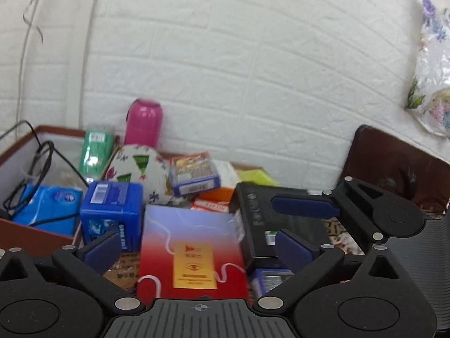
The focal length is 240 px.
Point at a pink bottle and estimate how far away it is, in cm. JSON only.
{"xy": [144, 113], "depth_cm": 40.6}
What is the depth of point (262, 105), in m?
0.484
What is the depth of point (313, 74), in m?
0.463
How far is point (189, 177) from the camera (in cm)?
30.1
